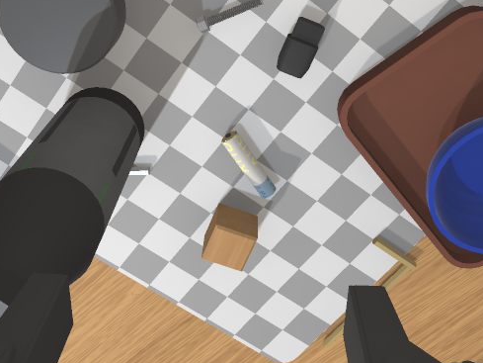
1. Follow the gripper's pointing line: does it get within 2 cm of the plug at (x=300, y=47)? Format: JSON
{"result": false}
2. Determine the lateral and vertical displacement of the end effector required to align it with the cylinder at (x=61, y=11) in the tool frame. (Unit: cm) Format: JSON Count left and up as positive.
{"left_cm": 8, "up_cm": 4}
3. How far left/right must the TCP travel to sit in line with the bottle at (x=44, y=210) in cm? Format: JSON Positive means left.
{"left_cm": 7}
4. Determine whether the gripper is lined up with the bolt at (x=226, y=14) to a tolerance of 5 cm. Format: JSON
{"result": true}
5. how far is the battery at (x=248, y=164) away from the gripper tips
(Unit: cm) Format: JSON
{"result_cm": 17}
